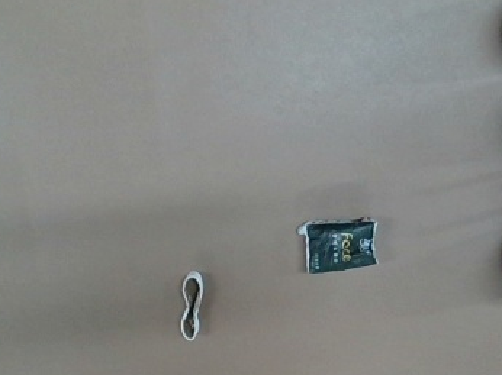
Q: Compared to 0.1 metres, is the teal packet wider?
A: Nope.
